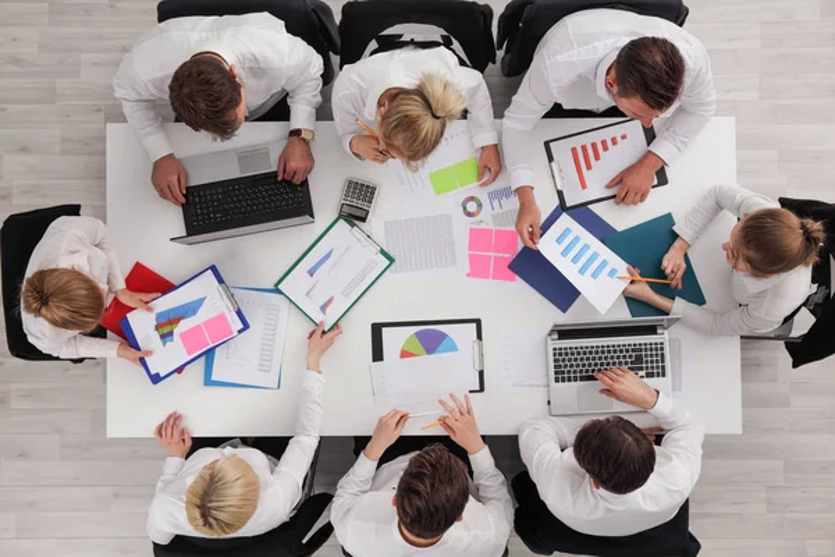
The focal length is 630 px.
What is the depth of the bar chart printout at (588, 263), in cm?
188.8
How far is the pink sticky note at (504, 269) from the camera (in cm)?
193.4
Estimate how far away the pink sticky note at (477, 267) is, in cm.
193.5
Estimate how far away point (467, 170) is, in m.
1.952
